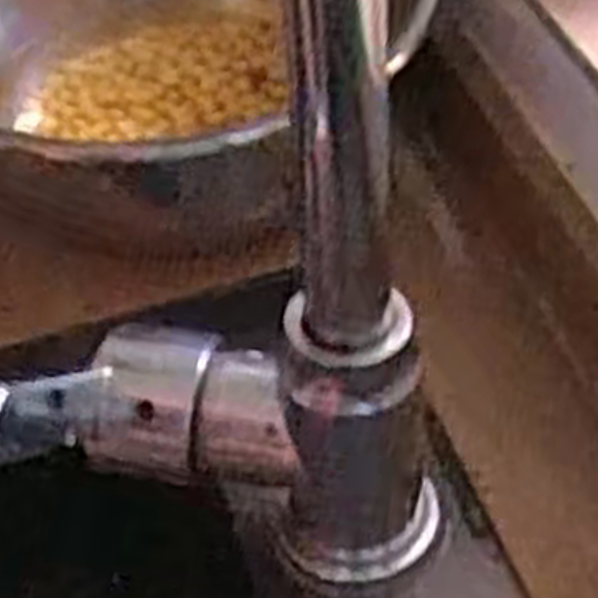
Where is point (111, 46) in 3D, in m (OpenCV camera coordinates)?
(-0.081, -0.108, 0.565)

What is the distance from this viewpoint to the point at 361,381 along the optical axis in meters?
0.344

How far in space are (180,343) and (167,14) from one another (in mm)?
232

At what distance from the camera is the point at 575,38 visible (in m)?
0.423

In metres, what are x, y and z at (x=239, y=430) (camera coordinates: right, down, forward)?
(-0.017, 0.037, 0.382)

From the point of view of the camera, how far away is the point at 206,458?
0.388m

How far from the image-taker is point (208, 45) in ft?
1.858

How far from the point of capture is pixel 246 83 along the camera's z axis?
54.7 centimetres

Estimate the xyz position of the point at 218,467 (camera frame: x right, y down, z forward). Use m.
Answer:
(-0.023, 0.048, 0.388)

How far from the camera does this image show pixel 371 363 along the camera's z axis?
346mm

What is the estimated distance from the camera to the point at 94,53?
56.4cm

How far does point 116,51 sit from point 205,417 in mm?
234

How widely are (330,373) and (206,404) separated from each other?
5.2 cm

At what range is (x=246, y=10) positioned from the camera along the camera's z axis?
580 millimetres

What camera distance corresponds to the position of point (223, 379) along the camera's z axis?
0.383 m
